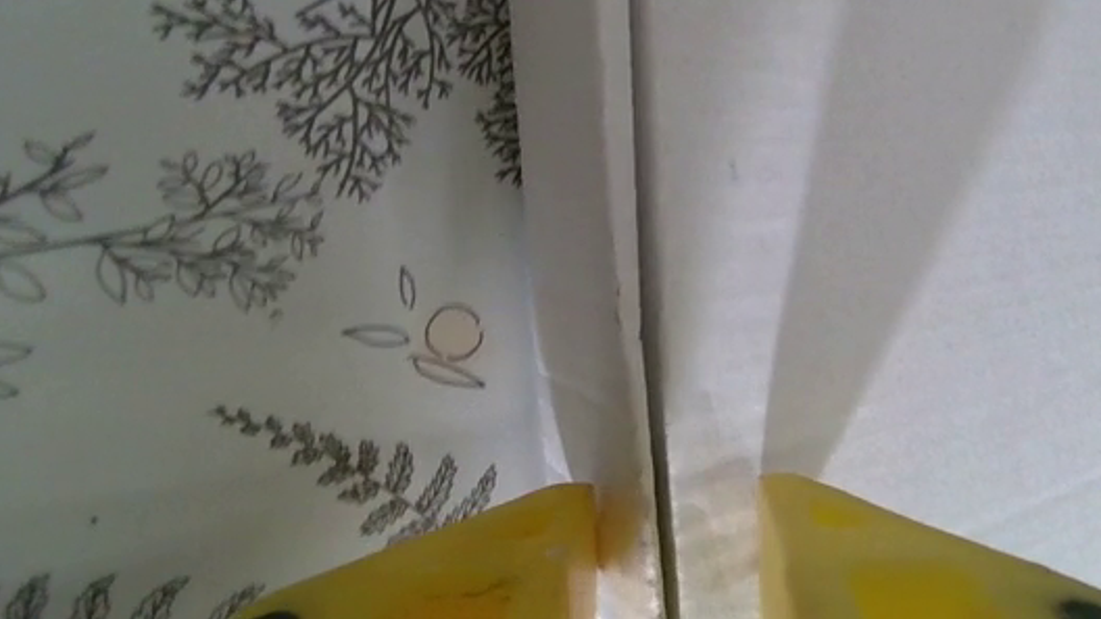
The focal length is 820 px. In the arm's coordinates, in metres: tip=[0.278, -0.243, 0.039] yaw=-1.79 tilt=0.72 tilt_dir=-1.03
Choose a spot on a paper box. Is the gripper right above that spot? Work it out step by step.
Paper box: pixel (949, 140)
Spot straight below the gripper: (677, 521)
Offset right in the image ≈ 0.037 m
Offset up in the image ≈ 0.044 m
Image right, in the arm's axes = (cos(yaw), sin(yaw)) = (cos(-1.79), sin(-1.79)) = (-0.217, -0.976)
Image up, in the arm's axes = (-sin(yaw), cos(yaw)) = (0.976, -0.217)
Move = offset right * image right + offset up * image up = 0.037 * (-0.217, -0.976) + 0.044 * (0.976, -0.217) = (0.035, -0.046) m
New position = tip + move = (0.278, -0.243) + (0.035, -0.046) = (0.313, -0.289) m
Length of the move = sqrt(0.035^2 + (-0.046)^2) = 0.058 m
Lined up (within 0.02 m)? 0.058 >= 0.02, so no
